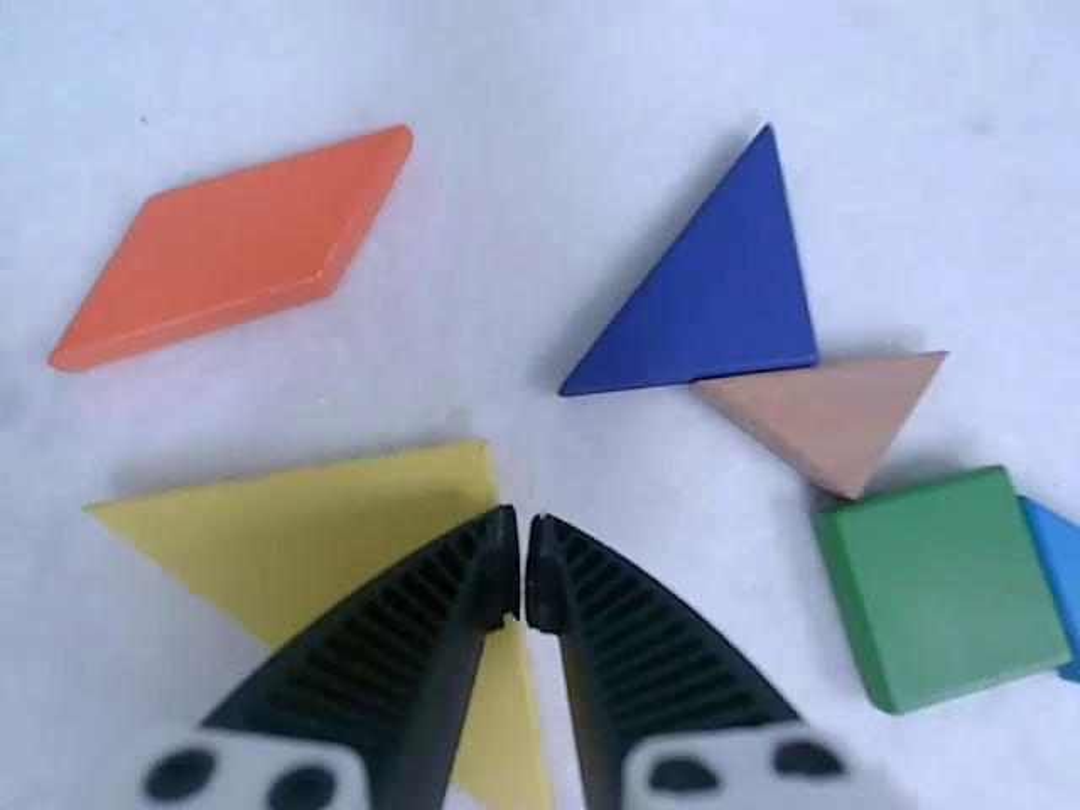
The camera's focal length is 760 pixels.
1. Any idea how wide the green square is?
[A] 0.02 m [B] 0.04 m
B
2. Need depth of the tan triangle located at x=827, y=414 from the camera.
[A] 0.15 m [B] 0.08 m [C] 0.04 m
A
